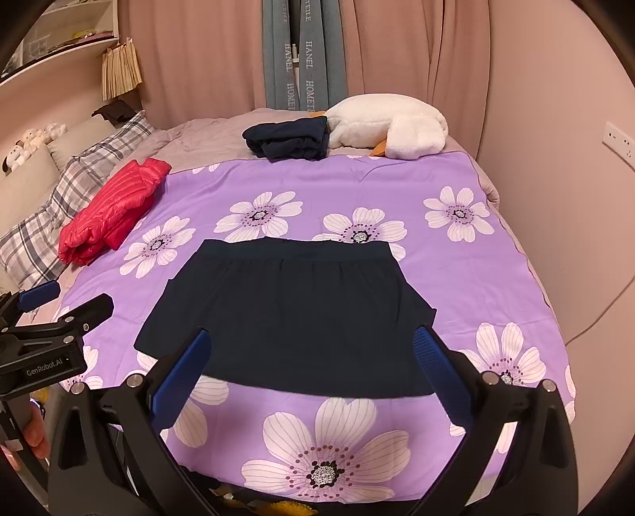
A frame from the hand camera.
How far apart are pixel (239, 396) and pixel (397, 197) in real space, point to point? I need it in mm. Return JSON.
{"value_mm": 680}
What depth would a depth sensor at the camera report for pixel (218, 447)? I need it in mm. Return JSON.
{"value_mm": 277}
Pixel (395, 137) is less than 1000 millimeters from camera, true? Return JSON.
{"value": true}
Need the closer of pixel (239, 396) and pixel (249, 158) to the camera. Return JSON.
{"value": "pixel (239, 396)"}
I need to know which of pixel (397, 197) and pixel (393, 326) is farther from the camera. Return JSON.
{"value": "pixel (397, 197)"}
How far off is pixel (464, 79) from whoever took this picture? I need it in mm. Return JSON.
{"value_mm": 957}
